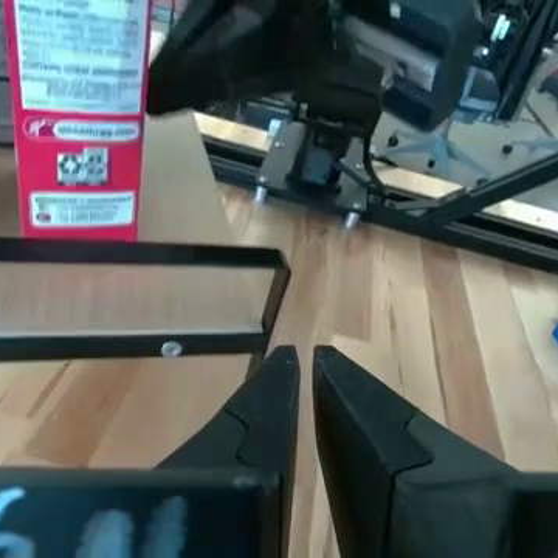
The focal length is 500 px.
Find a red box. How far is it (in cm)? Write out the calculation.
Location: (78, 41)
Endpoints: (14, 120), (143, 120)
Apparent size = 143 - 14 = 129 px
Actual size: about 4.1 cm
Distance = focal length * actual size / apparent size = 500 * 4.1 / 129 = 15.9 cm
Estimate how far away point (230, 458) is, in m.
0.060
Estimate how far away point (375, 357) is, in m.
0.408
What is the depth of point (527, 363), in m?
0.441
